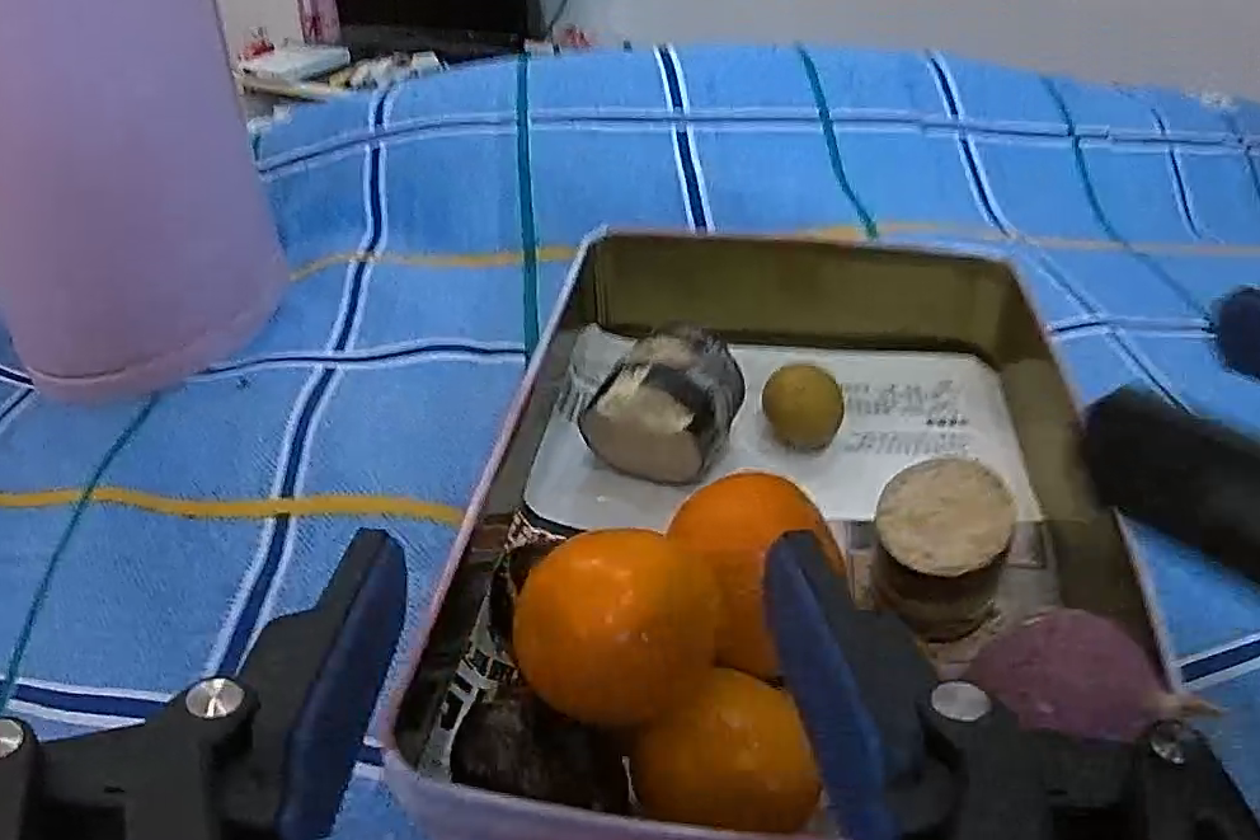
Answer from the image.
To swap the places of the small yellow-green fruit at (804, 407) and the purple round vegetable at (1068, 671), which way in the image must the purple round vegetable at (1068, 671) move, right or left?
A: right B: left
B
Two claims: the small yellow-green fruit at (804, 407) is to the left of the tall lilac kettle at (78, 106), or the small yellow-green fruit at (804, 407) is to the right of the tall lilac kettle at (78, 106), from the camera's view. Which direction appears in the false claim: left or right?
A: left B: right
A
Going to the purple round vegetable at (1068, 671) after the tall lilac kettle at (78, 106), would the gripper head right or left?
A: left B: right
B
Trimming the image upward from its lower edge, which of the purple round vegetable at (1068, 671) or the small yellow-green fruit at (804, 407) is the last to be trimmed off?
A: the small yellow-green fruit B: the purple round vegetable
A
